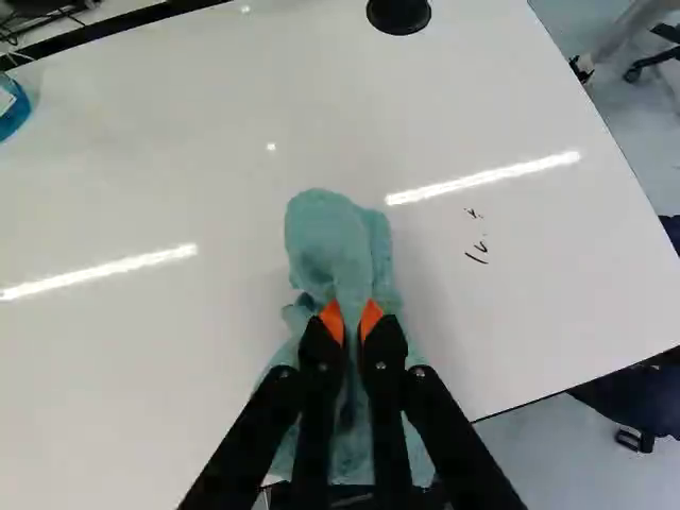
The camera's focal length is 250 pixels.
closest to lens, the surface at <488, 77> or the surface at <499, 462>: The surface at <488, 77>.
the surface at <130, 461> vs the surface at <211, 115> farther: The surface at <211, 115>.
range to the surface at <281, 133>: 30 cm.
